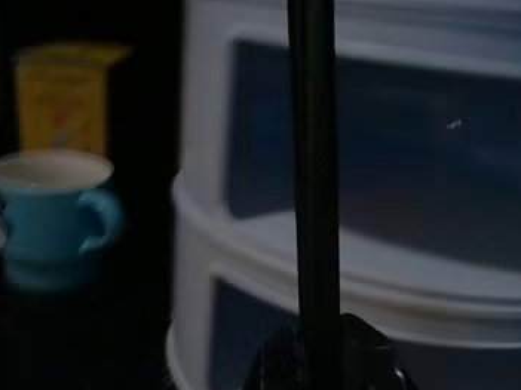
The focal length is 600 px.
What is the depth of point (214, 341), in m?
0.31
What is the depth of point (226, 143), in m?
0.26
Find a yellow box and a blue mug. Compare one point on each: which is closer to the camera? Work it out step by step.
Yellow box: at (67, 98), depth ~ 47.0 cm
Blue mug: at (51, 218), depth ~ 40.2 cm
Compare the depths: 40.2 < 47.0
Answer: blue mug
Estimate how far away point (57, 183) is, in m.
0.45
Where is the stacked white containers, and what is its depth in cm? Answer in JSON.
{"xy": [420, 276], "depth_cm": 25.6}
